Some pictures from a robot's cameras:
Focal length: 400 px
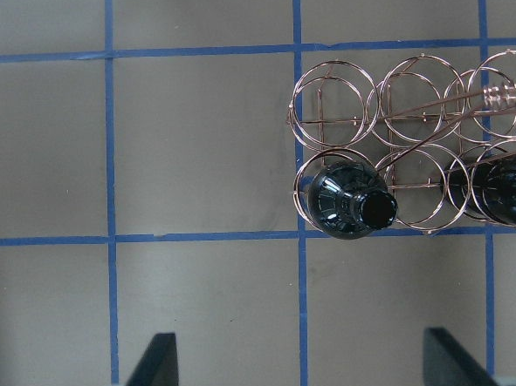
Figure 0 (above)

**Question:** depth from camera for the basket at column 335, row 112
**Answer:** Approximately 0.509 m.

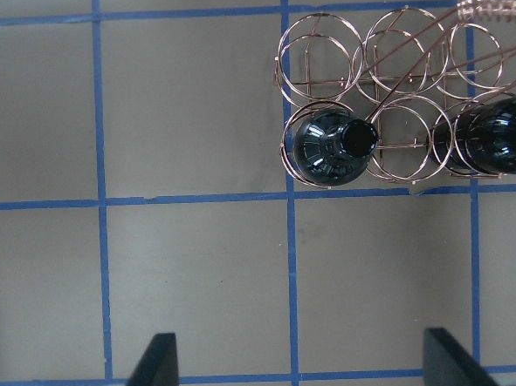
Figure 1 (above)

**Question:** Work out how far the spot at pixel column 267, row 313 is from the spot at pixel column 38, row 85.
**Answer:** Approximately 0.420 m.

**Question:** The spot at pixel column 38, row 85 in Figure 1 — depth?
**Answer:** Approximately 0.527 m.

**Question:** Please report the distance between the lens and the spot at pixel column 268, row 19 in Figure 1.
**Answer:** Approximately 0.513 m.

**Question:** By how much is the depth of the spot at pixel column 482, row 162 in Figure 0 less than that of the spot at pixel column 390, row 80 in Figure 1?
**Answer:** 0.141 m.

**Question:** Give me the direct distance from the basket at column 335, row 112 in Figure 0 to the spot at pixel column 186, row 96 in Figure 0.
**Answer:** Approximately 0.192 m.

